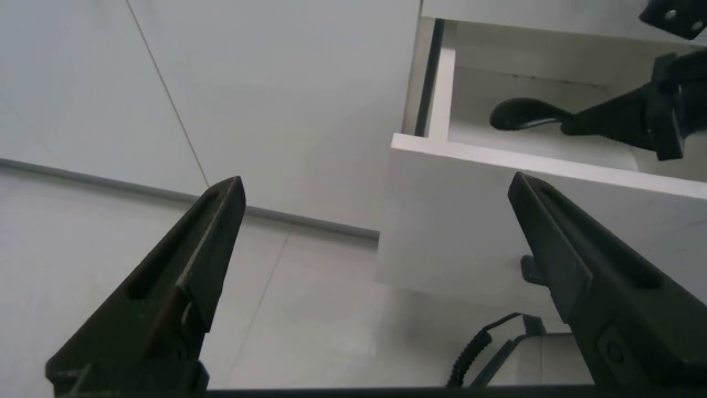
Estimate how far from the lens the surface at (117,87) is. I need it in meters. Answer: 0.618 metres.
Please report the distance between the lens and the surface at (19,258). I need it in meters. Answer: 0.879 metres.
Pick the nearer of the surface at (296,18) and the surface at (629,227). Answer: The surface at (629,227).
